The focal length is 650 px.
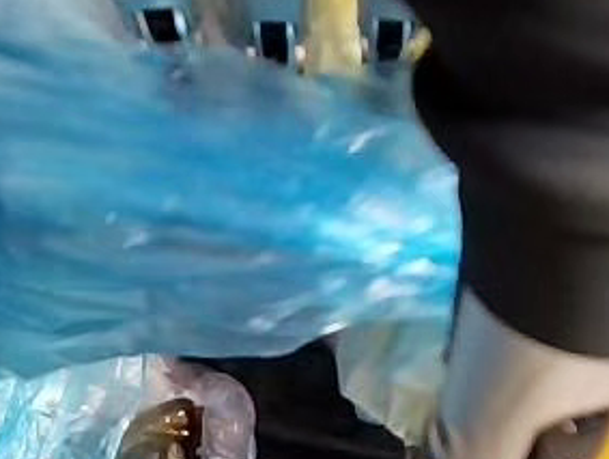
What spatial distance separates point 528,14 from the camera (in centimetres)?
4.5

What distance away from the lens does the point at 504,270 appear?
0.193 ft

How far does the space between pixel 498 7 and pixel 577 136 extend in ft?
0.037

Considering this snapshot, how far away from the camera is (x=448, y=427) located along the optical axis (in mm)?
83

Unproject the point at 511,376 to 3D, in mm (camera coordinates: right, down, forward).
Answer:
(22, 16, 67)

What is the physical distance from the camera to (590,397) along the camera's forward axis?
0.216 feet

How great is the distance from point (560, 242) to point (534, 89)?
1.3 cm

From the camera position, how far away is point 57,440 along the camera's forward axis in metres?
0.273

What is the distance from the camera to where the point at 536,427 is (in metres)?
0.071

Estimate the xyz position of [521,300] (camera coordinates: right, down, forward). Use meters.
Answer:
(0.021, 0.007, 0.060)

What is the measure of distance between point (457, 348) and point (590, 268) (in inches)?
0.95

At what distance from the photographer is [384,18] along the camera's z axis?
0.126 metres

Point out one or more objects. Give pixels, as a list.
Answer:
- bag (72, 182)

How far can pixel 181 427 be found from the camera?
0.319 metres
